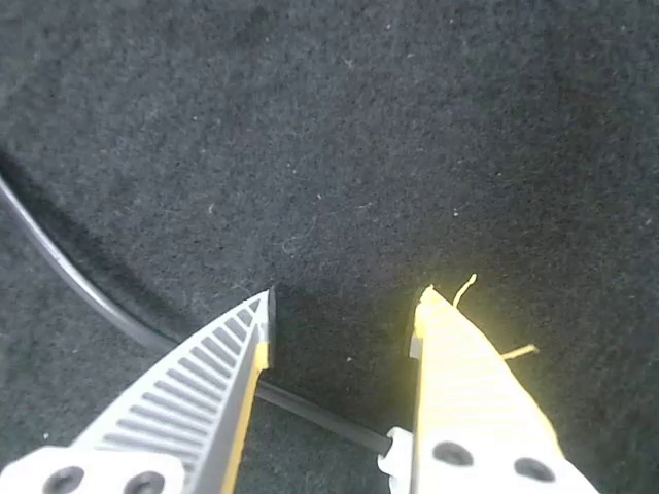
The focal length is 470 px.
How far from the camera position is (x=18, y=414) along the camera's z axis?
5.17 inches

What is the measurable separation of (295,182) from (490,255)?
5.9 centimetres

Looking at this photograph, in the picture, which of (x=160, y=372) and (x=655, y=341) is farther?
(x=655, y=341)

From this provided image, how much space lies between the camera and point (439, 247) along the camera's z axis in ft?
0.432

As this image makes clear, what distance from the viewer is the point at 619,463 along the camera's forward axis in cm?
14.2

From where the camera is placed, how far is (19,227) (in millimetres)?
125

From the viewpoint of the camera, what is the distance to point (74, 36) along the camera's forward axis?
12.1cm

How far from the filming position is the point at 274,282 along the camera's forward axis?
131 millimetres

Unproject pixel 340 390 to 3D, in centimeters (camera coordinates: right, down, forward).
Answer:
(0.7, 4.3, 13.5)

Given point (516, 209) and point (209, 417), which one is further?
point (516, 209)

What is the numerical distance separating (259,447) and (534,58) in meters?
0.133

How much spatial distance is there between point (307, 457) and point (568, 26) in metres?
0.140

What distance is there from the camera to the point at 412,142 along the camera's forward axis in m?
0.128

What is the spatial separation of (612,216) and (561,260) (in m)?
0.019

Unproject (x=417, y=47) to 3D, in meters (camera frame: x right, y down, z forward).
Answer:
(0.027, -0.051, 0.125)

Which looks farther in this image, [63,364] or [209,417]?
[63,364]

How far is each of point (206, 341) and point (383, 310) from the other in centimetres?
5.5

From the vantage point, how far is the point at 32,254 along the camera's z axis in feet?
0.414

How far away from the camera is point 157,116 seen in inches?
4.91

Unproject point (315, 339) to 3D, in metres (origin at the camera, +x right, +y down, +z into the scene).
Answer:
(-0.001, 0.028, 0.133)

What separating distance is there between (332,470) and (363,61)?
11.6 cm
